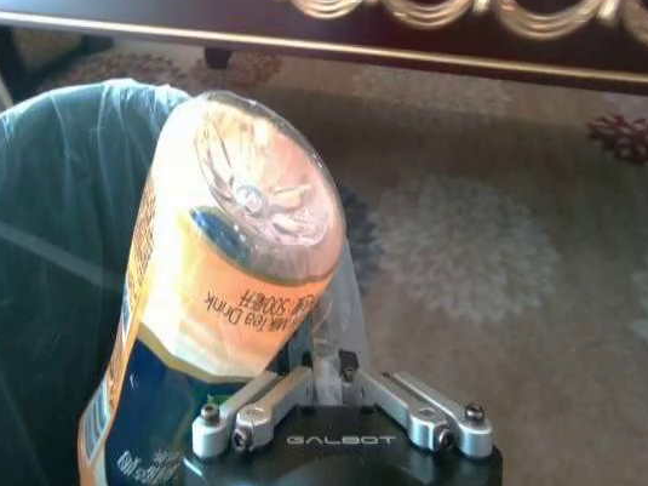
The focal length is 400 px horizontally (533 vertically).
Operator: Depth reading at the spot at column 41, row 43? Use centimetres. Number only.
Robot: 116
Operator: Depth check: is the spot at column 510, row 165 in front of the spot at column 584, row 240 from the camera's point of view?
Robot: Nope
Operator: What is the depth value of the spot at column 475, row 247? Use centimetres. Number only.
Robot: 71
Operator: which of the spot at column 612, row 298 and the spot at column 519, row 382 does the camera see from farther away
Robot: spot at column 612, row 298
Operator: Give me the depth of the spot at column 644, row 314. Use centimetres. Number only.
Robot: 62
